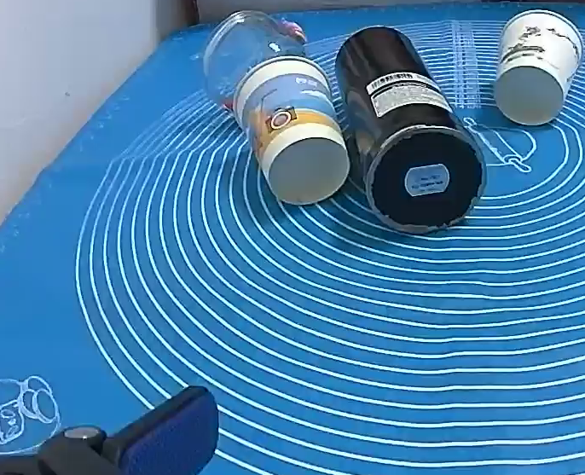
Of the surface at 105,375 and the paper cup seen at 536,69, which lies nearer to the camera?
The surface at 105,375
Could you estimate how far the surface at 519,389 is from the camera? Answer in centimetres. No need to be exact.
26 centimetres
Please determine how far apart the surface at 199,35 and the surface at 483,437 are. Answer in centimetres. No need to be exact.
62 centimetres
